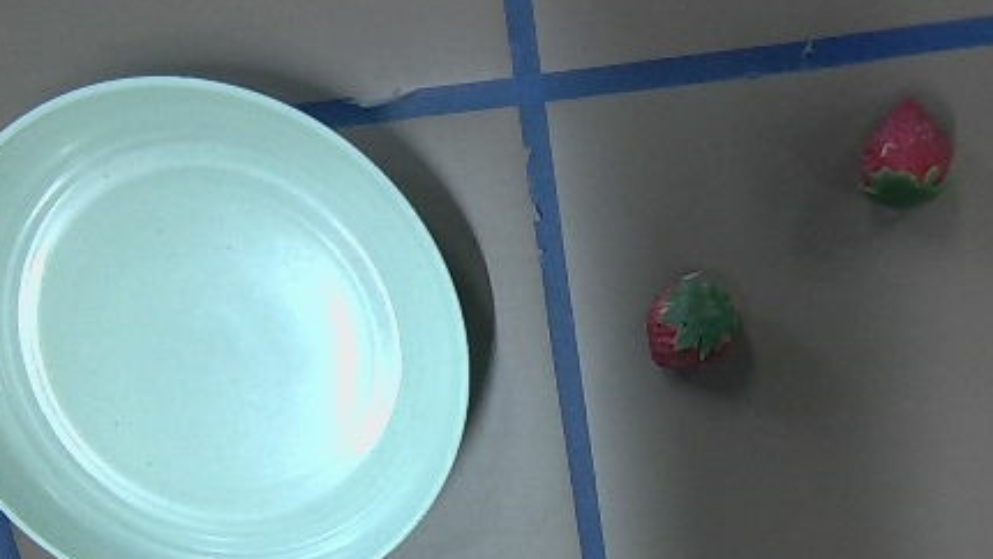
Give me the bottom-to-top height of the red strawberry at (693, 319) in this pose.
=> About 3.2 centimeters.
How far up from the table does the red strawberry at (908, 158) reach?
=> About 3.0 centimeters.
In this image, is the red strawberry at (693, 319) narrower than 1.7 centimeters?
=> No.
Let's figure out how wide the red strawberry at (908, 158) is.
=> About 2.9 centimeters.
